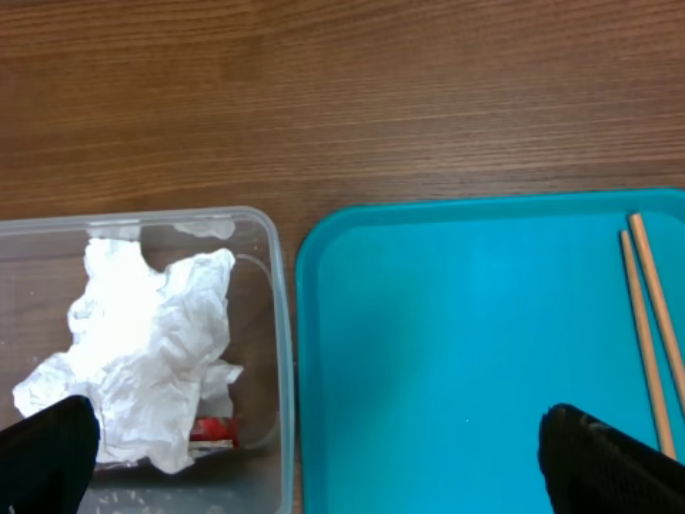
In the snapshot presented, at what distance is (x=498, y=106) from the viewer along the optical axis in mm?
359

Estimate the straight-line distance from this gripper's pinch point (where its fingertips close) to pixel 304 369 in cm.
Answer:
25.4

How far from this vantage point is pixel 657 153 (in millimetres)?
352

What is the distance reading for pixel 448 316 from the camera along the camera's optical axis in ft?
1.139

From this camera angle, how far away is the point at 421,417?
342 mm

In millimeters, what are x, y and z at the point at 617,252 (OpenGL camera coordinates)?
(200, 4, -345)

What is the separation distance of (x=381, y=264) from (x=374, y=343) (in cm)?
5.9

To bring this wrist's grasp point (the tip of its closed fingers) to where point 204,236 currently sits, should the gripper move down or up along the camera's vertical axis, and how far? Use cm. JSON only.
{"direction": "up", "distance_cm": 5.0}

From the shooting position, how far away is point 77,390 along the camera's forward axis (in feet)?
1.032

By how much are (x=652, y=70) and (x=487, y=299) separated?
0.213 m

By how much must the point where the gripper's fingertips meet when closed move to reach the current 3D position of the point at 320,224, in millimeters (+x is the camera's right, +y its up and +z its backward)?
(-11, 58, -249)

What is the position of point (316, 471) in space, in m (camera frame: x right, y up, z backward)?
(-0.020, -0.158, -0.339)

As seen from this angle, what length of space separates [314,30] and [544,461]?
358 millimetres

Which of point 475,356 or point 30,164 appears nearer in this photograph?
point 475,356

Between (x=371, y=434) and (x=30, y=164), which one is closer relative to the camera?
(x=371, y=434)

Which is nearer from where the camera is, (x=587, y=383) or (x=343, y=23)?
(x=587, y=383)

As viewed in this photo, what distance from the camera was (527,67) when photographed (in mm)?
360

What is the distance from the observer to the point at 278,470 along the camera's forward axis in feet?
1.138

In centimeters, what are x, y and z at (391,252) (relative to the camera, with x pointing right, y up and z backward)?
(3.7, 0.4, -35.2)

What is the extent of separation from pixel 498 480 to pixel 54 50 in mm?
491

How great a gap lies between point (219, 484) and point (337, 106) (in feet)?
1.002

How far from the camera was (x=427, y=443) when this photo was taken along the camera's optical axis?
34.1 centimetres

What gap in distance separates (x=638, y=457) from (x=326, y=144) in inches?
12.57

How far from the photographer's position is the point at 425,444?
13.42 inches

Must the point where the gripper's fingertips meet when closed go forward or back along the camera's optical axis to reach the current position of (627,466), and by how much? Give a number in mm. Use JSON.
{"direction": "back", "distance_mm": 23}
